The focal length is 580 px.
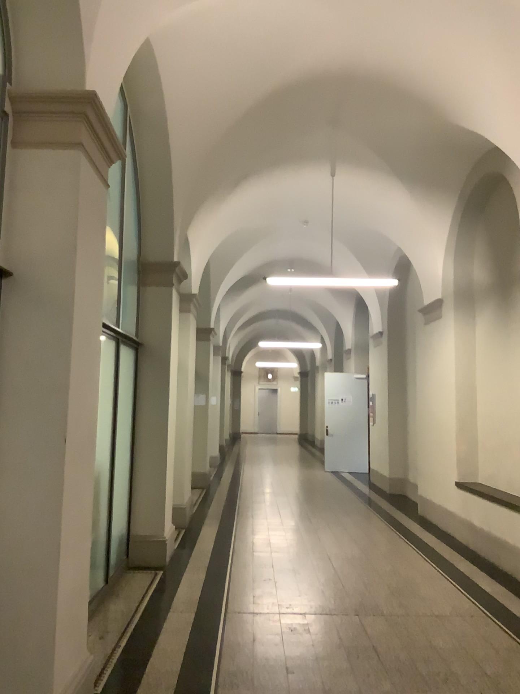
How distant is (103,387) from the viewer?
4773 mm

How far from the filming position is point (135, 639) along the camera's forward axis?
150 inches

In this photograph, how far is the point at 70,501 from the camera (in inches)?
104

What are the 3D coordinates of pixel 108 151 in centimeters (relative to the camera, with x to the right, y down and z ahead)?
(-80, -100, 308)

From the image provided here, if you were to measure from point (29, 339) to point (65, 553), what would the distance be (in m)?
0.98

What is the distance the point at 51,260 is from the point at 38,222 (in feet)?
0.64

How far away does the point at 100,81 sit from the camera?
2900 mm

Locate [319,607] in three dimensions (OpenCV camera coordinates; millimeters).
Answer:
(466, 2053, 4445)

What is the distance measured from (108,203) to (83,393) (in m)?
1.17

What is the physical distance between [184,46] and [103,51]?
1943 millimetres

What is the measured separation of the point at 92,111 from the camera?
9.38ft

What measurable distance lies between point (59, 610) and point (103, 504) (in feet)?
6.95

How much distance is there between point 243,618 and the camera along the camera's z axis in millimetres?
4199

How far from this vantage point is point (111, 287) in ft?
15.4

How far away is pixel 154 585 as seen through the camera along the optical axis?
4.79 metres

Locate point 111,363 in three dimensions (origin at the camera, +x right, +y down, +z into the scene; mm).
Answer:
(-1239, 199, 4855)

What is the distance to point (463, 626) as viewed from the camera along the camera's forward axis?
4.17m
